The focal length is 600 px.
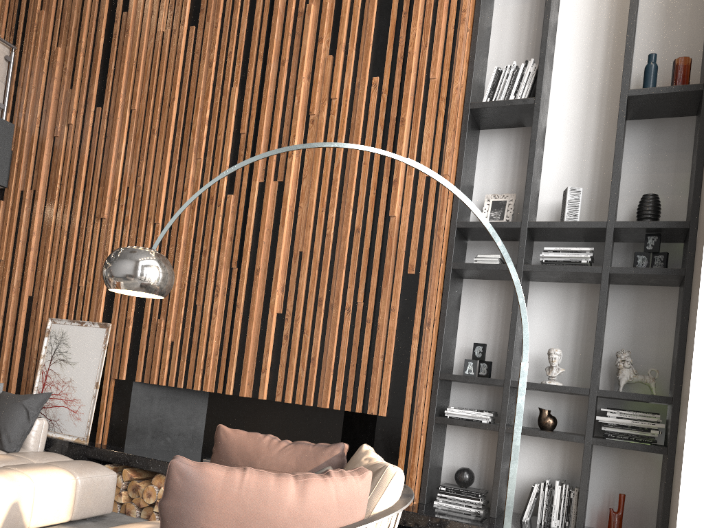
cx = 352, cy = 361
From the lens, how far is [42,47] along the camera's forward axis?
222 inches

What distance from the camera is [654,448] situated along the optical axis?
346cm

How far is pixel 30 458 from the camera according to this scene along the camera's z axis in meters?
4.35

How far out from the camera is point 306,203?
4332 millimetres

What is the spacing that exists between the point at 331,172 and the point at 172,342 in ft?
5.92

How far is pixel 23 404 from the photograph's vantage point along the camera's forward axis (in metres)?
4.70

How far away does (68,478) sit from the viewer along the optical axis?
4059 millimetres

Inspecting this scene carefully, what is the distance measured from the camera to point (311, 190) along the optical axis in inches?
170

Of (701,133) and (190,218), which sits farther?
(190,218)

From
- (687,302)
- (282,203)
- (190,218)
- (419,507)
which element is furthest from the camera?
(190,218)

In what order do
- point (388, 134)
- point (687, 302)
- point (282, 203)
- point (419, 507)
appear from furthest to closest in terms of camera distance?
point (282, 203) → point (388, 134) → point (419, 507) → point (687, 302)

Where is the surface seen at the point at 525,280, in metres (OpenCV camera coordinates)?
(1.15, -0.54, 3.97)

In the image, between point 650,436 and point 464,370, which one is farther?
point 464,370

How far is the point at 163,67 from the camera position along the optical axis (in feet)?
16.3

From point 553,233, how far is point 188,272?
8.93 ft

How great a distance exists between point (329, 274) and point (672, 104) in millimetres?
2398

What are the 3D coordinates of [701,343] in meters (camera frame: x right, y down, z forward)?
(1.76, -0.09, 3.03)

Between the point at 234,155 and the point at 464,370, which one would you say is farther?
the point at 234,155

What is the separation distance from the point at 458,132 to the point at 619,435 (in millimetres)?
2218

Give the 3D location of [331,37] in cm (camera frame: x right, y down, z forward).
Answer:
(-15, -236, 438)

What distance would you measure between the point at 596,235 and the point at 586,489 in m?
1.60

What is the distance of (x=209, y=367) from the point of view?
14.9 ft

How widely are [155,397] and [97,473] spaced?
0.86m
